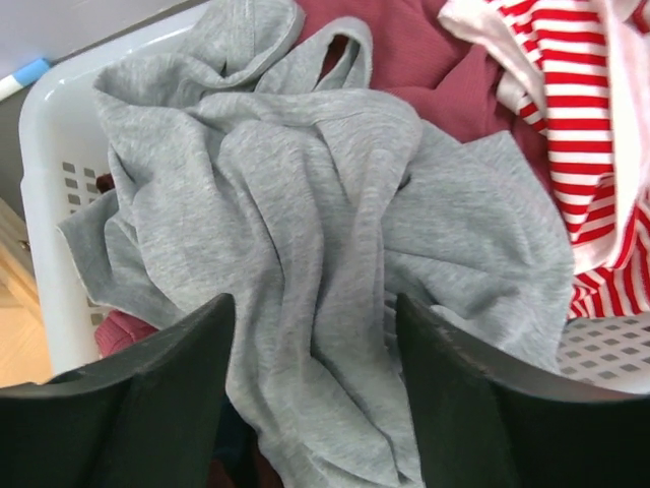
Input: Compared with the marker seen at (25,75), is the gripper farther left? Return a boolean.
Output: False
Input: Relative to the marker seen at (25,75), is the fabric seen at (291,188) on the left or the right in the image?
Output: Right
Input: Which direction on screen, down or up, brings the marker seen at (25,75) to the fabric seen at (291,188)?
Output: Down
